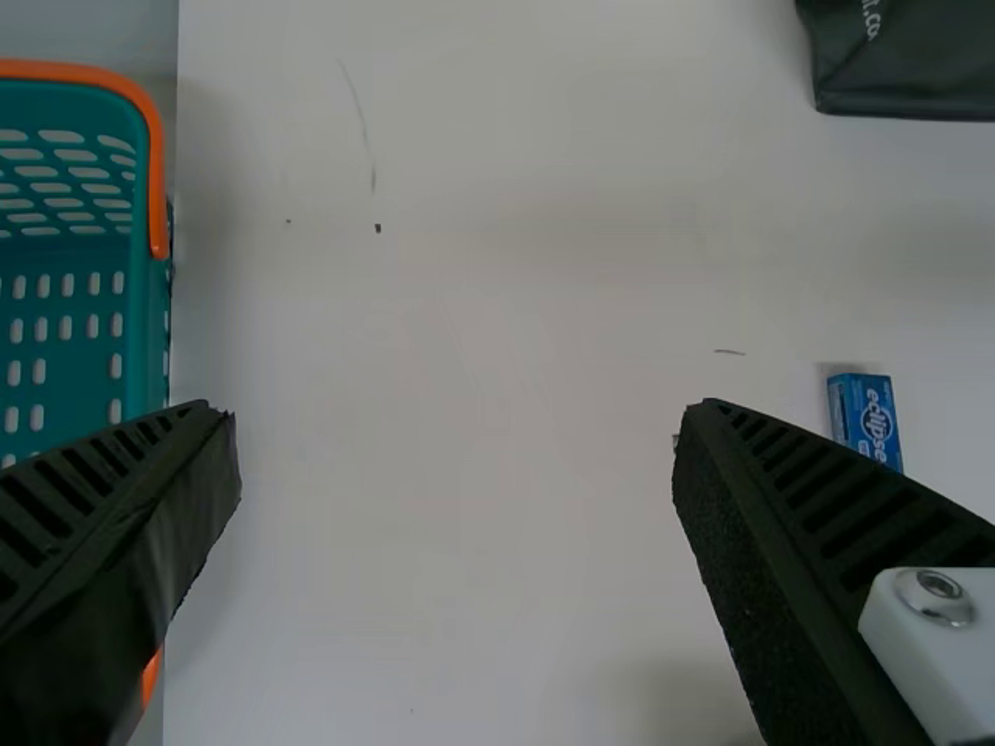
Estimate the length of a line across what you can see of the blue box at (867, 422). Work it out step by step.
Physical span ≈ 4.1 cm
Opposite edges: (832, 427), (895, 419)
Span in the image = √((895 - 832)² + (427 - 419)²) = 64 px
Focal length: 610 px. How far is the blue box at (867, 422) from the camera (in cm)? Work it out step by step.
Distance = focal length × physical span / span in the image = 610 × 4.1 / 64 = 39.1 cm
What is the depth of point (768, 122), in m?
0.476
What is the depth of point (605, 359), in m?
0.411
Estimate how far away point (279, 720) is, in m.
0.333
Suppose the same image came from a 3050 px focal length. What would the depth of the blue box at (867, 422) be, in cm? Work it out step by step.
Distance = focal length × physical span / span in the image = 3050 × 4.1 / 64 = 195.4 cm
